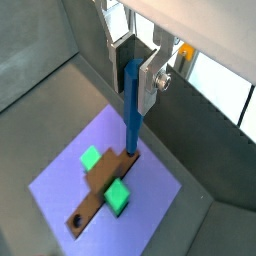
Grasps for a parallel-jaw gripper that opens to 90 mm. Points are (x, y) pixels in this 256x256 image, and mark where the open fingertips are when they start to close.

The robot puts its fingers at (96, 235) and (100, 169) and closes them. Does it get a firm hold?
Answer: No

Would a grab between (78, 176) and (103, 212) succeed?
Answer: Yes

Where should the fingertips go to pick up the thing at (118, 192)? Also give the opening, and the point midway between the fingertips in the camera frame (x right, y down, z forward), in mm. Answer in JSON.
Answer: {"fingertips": [[82, 177], [102, 207]], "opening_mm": 54, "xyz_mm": [-58, 85, 274]}

